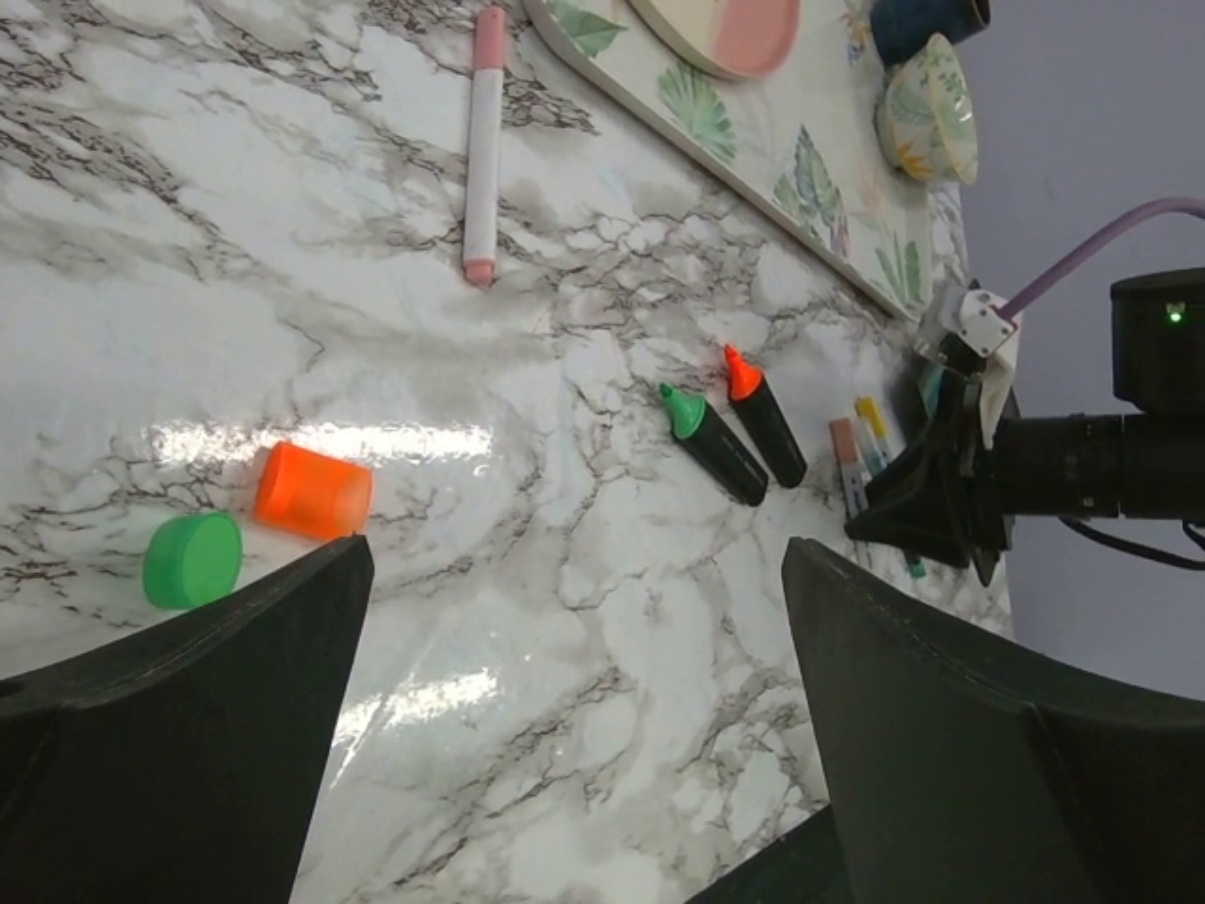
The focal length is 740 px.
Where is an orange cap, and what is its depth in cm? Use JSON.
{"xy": [315, 498], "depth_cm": 22.9}
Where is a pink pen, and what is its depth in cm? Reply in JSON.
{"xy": [486, 36], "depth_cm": 31.0}
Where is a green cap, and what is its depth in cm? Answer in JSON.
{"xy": [194, 554], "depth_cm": 18.8}
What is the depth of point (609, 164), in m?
0.368
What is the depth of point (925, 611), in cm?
10.3
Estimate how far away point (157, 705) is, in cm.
8.0
